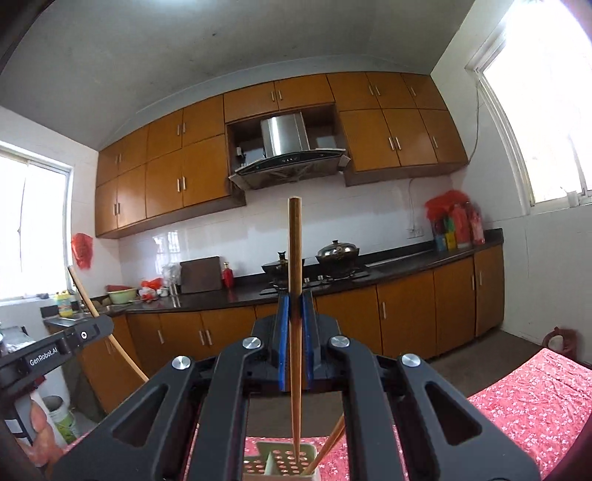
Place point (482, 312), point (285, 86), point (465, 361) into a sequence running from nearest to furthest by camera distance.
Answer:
point (465, 361) < point (482, 312) < point (285, 86)

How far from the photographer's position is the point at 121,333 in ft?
4.426

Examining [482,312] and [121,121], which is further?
[121,121]

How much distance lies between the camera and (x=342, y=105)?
162.3 centimetres

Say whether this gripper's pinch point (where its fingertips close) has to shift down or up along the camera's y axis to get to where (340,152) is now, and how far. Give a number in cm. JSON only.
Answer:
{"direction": "up", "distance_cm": 66.2}

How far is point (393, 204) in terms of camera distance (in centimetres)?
194.8

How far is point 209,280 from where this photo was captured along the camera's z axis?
1939 mm

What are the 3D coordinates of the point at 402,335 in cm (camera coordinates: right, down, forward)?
(72.2, 64.0, 132.9)

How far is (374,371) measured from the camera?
0.060m

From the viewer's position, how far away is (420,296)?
1.329 metres

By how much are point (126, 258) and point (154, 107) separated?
1717 mm

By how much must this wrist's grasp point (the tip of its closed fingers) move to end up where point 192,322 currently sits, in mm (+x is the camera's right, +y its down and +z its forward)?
(-724, 535, 1280)

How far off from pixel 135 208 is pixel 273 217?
4.280 ft

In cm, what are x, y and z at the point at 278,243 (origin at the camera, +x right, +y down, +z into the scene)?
(-15.1, 2.6, 199.3)

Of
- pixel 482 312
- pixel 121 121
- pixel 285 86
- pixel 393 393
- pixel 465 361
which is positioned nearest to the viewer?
pixel 393 393

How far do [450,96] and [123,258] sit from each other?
152.70 inches

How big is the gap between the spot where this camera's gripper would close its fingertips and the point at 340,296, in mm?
1303

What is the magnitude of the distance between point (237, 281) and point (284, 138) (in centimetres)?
127.9

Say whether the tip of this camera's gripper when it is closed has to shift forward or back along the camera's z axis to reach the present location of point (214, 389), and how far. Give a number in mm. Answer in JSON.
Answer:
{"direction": "back", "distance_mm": 75}

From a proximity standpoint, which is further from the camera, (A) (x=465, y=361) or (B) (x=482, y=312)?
(B) (x=482, y=312)

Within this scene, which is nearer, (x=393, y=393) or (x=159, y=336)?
(x=393, y=393)

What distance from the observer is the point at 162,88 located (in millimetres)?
1639

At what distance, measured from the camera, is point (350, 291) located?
1.362 meters

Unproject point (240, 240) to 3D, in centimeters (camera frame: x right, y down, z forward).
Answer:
(-49.4, 0.1, 201.7)

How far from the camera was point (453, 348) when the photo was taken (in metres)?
1.305

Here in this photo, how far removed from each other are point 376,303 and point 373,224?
834 mm

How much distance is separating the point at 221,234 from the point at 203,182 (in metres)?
0.547
